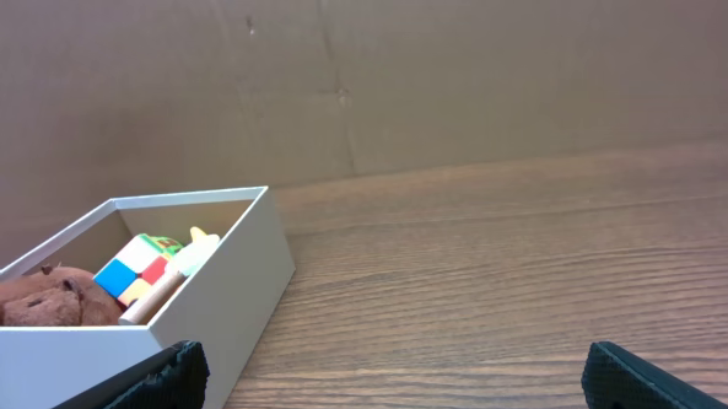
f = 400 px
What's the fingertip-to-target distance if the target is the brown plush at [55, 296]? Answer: Approximately 12.5 in
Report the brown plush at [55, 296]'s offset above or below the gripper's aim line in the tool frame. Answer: 4.0 in down
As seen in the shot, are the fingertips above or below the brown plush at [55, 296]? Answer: Below
